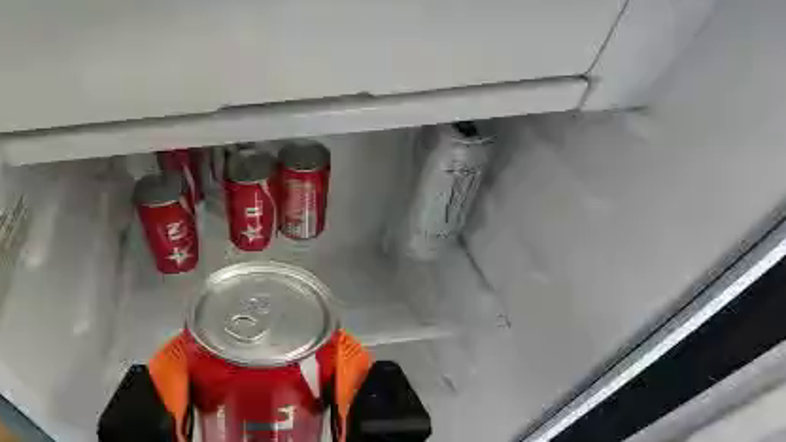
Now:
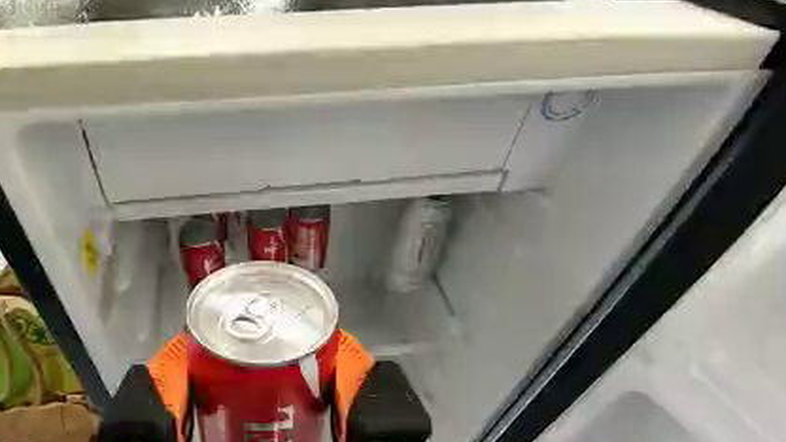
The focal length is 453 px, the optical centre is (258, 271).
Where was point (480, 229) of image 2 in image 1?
[535, 174]
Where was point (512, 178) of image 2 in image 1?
[601, 90]
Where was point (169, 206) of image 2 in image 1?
[80, 139]
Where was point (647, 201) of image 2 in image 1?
out of view
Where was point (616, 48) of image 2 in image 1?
out of view
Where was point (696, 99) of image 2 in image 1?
out of view
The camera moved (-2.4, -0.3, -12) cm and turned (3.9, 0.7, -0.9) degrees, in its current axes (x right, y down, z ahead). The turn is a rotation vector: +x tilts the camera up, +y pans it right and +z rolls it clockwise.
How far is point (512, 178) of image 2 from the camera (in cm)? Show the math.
In image 1: (601, 90)
Lens distortion: small
Without the rotation = (601, 90) rotated by (-3.9, -0.7, 0.9) degrees = (587, 131)
Shift in x = 587 - 512 = 75 px
Pixels from centre = 587 - 258 = 329 px
Depth = (focal length * move right - pixels from centre * move ahead) / shift = (453 * (-2.4) - 329 * (-12)) / 75 = (-1087.2 - (-3948)) / 75 = 2860.8 / 75 = 38.1 cm
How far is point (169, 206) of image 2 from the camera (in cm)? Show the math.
In image 1: (80, 139)
Lens distortion: small
Without the rotation = (80, 139) rotated by (-3.9, -0.7, 0.9) degrees = (79, 169)
Shift in x = 79 - 169 = -90 px
Pixels from centre = 79 - 258 = -179 px
Depth = (focal length * move right - pixels from centre * move ahead) / shift = (453 * (-2.4) - (-179) * (-12)) / (-90) = (-1087.2 - 2148) / (-90) = -3235.2 / (-90) = 35.9 cm
